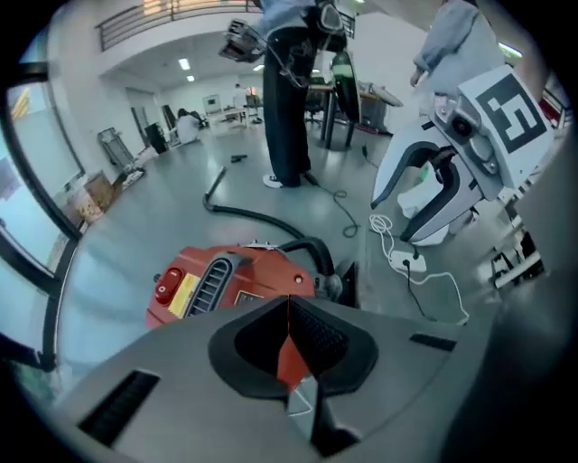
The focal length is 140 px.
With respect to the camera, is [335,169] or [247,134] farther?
[247,134]

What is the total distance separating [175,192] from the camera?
1.096 meters

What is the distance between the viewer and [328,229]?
80.6 cm

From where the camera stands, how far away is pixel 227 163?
1.415 metres

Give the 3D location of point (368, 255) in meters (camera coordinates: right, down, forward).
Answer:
(0.442, 0.145, 0.692)

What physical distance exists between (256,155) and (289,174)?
80.0 centimetres

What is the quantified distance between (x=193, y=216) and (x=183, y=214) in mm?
113

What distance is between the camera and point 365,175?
122.7cm

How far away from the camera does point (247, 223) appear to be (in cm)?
82.3

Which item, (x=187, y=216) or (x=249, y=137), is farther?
(x=249, y=137)

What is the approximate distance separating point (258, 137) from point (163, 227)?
207.8cm

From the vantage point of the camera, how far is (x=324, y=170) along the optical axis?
4.130ft

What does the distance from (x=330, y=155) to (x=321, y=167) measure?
366mm

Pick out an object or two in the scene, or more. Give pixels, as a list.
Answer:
- white power strip (417, 265)

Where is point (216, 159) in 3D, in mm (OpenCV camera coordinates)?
(-917, -889, 1517)

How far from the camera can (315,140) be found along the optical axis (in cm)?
187.8

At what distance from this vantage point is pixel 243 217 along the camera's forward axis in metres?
0.858
